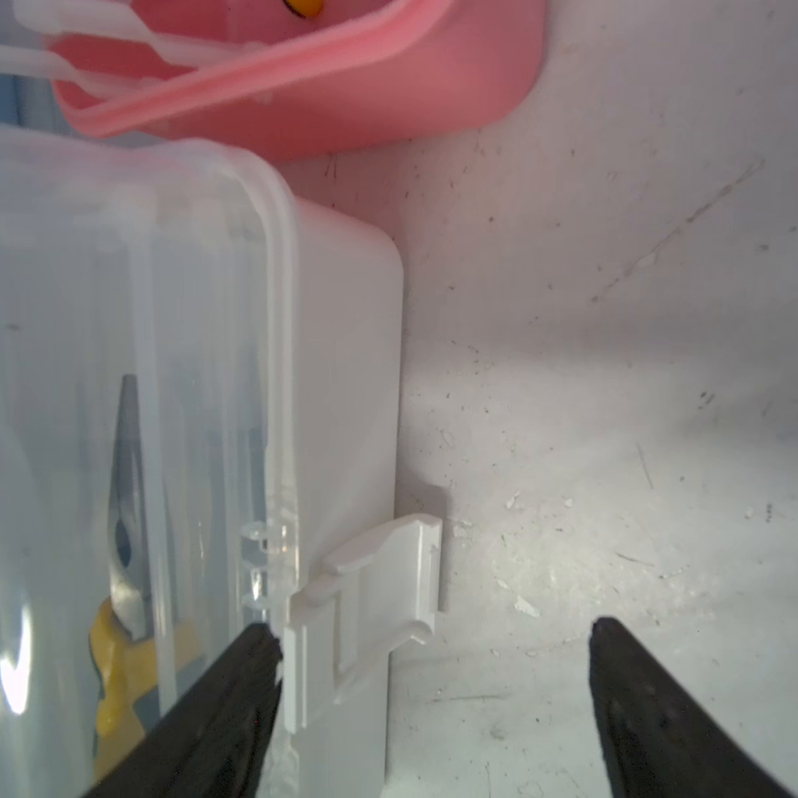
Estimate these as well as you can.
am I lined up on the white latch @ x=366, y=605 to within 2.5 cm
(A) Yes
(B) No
(B) No

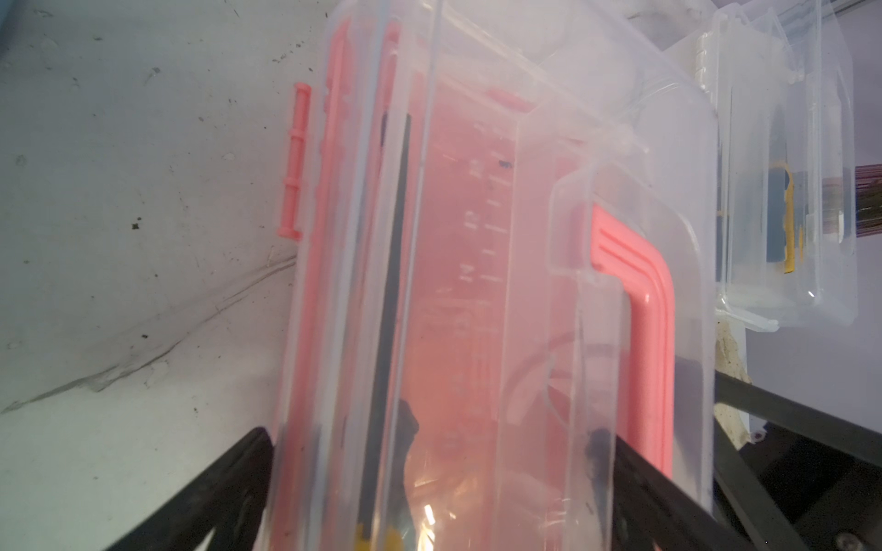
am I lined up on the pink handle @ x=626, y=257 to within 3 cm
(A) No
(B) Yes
(A) No

